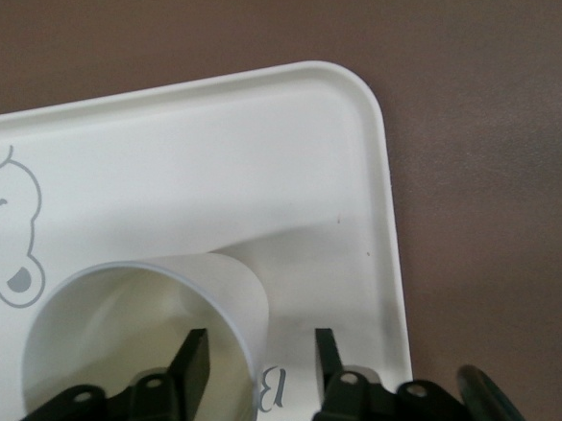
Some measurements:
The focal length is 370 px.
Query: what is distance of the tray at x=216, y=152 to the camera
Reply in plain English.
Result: From where the picture was taken, the tray at x=216, y=152 is about 19.1cm away.
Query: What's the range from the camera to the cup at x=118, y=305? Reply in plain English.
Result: The cup at x=118, y=305 has a depth from the camera of 16.1cm.
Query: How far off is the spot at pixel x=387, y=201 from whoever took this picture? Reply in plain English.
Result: The depth of the spot at pixel x=387, y=201 is 17.4cm.
